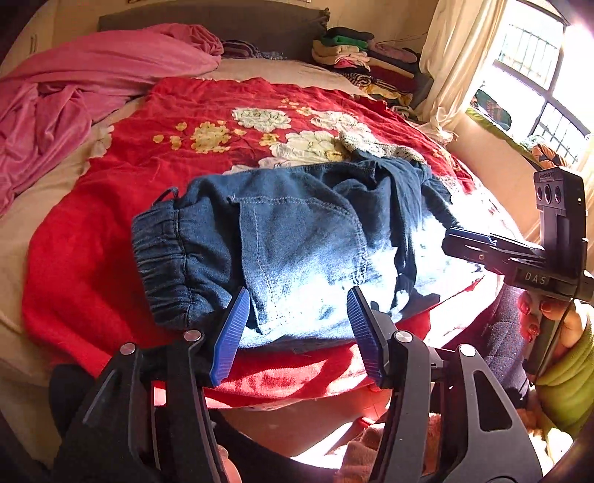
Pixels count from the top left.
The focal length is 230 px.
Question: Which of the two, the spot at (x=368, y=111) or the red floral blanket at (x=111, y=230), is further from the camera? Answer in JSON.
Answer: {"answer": "spot at (x=368, y=111)"}

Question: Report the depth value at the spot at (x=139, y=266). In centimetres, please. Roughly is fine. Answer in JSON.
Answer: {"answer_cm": 12}

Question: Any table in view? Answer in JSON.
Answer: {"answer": false}

